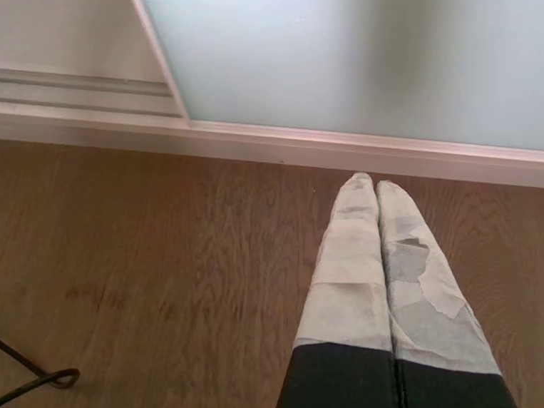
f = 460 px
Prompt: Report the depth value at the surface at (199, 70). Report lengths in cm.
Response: That's 66.6 cm.

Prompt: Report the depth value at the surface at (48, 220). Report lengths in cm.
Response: That's 80.9 cm.

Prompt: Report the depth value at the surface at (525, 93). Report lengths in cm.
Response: That's 59.7 cm.

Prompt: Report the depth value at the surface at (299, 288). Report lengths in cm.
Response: That's 71.5 cm.

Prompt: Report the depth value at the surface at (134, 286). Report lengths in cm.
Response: That's 74.7 cm.

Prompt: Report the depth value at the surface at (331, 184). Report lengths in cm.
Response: That's 79.8 cm.

